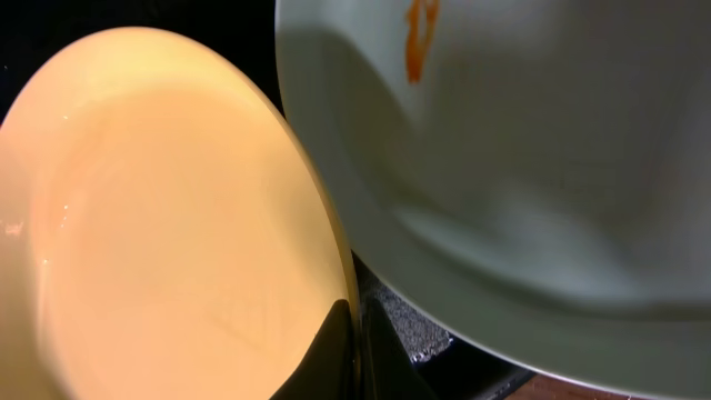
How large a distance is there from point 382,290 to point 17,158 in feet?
0.500

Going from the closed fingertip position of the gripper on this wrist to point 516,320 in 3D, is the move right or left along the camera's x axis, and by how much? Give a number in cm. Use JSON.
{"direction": "right", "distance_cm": 5.1}

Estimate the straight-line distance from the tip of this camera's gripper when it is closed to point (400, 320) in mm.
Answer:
50

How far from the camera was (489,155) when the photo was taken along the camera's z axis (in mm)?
118

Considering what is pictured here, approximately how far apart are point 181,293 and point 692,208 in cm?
16.7

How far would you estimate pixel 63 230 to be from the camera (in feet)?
0.494

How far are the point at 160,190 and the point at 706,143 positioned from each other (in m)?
0.171

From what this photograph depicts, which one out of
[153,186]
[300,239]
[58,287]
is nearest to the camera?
[300,239]

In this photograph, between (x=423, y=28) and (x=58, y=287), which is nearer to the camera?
(x=423, y=28)

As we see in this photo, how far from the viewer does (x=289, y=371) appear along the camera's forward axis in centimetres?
11.7

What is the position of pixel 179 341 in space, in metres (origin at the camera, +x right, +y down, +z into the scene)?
(-0.067, 0.056, 0.139)

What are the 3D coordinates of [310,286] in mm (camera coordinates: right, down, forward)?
(-13, 26, 108)

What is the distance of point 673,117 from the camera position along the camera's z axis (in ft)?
0.336

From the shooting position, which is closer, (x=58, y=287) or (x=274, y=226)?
(x=274, y=226)

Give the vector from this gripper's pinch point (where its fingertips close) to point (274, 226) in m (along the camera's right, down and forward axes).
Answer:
(-0.024, -0.026, 0.017)

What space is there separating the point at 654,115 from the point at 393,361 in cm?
10.6

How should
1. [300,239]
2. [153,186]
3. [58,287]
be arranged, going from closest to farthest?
[300,239] < [153,186] < [58,287]

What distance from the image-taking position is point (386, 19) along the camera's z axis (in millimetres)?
115

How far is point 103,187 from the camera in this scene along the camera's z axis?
0.141m

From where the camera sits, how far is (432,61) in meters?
0.118

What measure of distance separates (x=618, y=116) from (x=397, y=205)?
0.238ft

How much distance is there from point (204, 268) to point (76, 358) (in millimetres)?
86

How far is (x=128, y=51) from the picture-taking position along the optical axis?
0.377ft

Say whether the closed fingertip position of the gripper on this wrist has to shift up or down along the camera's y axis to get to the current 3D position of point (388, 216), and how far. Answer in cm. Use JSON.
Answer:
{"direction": "up", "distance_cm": 2.9}

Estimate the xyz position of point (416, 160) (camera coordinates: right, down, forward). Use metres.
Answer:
(0.021, -0.013, 0.120)

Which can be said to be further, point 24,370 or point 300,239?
point 24,370

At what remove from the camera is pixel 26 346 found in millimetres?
156
